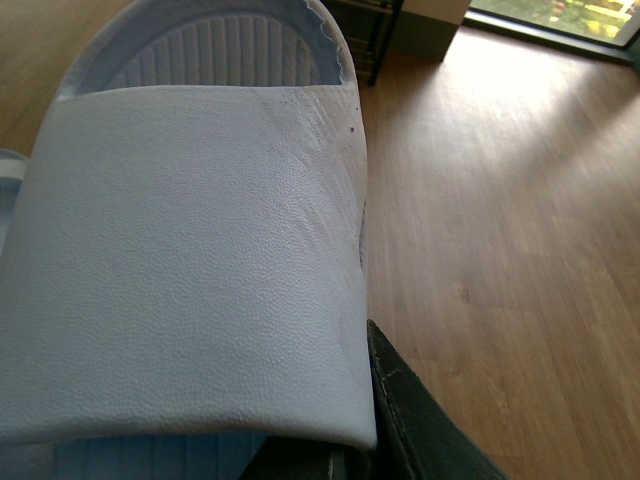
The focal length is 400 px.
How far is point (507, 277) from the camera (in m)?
0.762
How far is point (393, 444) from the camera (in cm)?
6.5
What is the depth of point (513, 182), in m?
0.958
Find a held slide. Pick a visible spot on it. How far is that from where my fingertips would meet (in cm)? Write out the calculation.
Where the fingertips would meet: at (351, 334), depth ≈ 10.0 cm
Held slide: at (201, 249), depth ≈ 6.5 cm
Forward = object depth - fingertip depth = 6.5 - 10.0 = -3.5 cm
Right of the fingertips ≈ -2.7 cm
Down from the fingertips ≈ -2.2 cm
Distance = √(forward² + right² + down²) = √((-3.5)² + (-2.7)² + (-2.2)²) = 4.9 cm
